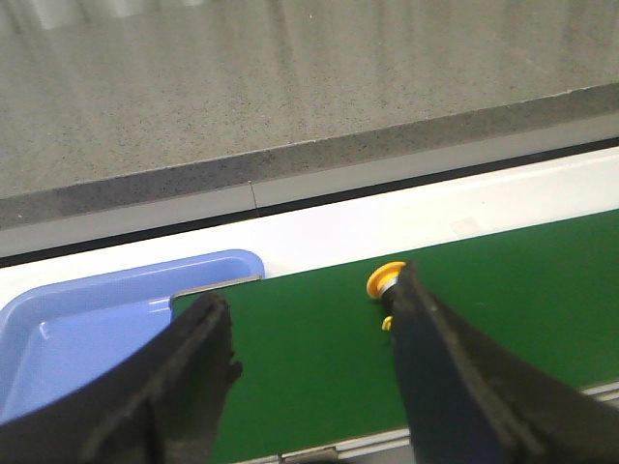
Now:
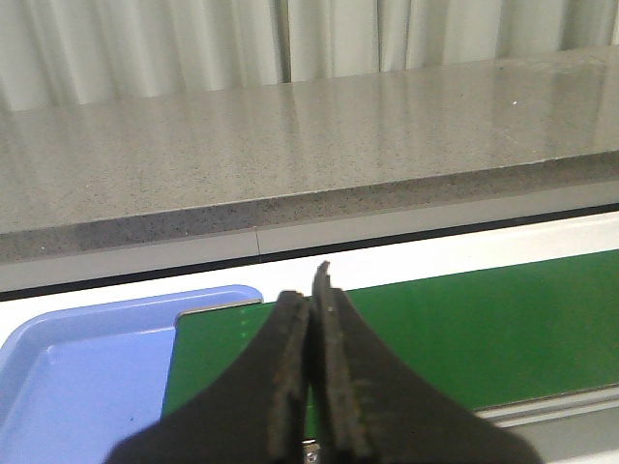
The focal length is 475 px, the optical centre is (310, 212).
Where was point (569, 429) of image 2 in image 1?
hidden
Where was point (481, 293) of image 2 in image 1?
[502, 263]
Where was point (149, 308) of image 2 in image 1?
[142, 281]
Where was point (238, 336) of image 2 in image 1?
[239, 324]
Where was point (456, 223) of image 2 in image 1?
[469, 164]
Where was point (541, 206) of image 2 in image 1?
[562, 141]
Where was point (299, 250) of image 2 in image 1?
[299, 201]
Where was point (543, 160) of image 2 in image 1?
[568, 92]
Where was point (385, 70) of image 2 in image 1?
out of view
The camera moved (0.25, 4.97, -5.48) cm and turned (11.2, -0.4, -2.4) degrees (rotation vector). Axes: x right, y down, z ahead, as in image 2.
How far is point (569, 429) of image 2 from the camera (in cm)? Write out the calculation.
Match in image 1: hidden, so can't triangulate
Estimated depth ≈ 34.6 cm
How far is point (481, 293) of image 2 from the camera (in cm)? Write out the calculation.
Match in image 1: (502, 263)
Lens distortion: small
Without the rotation = (502, 263) rotated by (-11.2, 0.4, 2.4) degrees = (510, 369)
Parallax in y = 369 - 293 = 76 px
Pixels from centre = 369 - 212 = 157 px
Depth = (focal length × move down - pixels from centre × move ahead) / parallax = (475 × 4.97 - 157 × (-5.48)) / 76 = (2360.75 - (-860.36)) / 76 = 3221.11 / 76 = 42.4 cm
